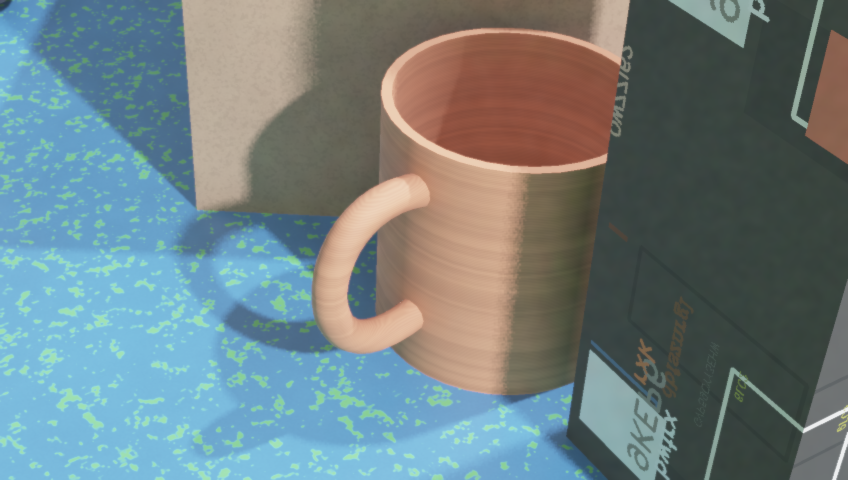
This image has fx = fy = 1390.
**farther from camera: point (748, 351) or point (407, 384)?**
point (407, 384)

**How far back from the lens is the mug @ (477, 224) in inches? Just the number.**
15.0

**Please identify which of point (651, 382) and point (326, 153) is nearest the camera.**
point (651, 382)

**How far off is point (525, 121) from whoever took this picture in inches? Just the number.**
17.6

**Would you say point (704, 325) lies more than 8 inches from where the camera is? (Y/N)**
Y.

